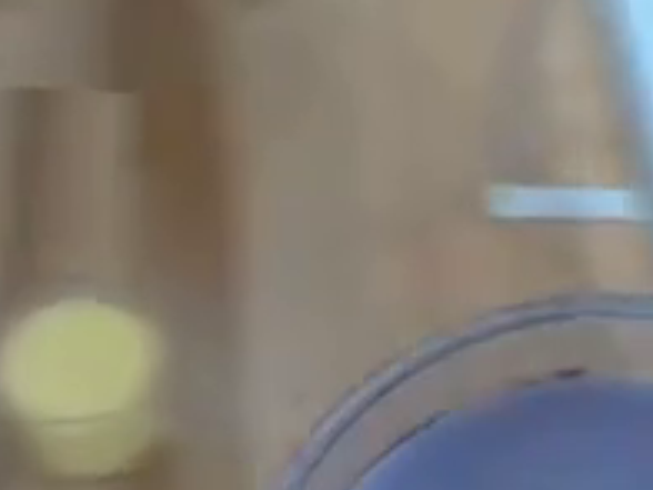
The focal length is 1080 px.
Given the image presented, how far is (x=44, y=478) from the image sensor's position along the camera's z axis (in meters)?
0.35

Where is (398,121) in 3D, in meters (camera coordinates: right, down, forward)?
(0.031, -0.050, 0.457)

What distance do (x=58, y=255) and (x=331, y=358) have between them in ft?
0.34

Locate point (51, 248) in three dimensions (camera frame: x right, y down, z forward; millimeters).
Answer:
(-96, 3, 403)

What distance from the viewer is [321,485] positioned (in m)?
0.08

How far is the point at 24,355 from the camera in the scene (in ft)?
1.08

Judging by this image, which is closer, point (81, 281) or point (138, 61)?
point (81, 281)

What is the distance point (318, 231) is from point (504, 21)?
154 millimetres

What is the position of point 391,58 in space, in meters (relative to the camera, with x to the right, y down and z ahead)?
(0.030, -0.079, 0.479)

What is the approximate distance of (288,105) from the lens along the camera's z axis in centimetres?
45.6

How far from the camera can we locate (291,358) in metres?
0.38

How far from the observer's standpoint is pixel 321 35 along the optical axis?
0.48 metres

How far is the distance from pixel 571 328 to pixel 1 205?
357 mm

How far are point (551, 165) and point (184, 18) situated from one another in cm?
16.7

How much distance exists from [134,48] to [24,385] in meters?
0.19

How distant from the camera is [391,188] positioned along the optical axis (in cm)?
43.3

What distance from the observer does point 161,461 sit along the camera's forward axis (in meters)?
0.35

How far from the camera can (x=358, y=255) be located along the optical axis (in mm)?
412

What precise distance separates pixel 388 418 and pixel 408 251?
0.34m
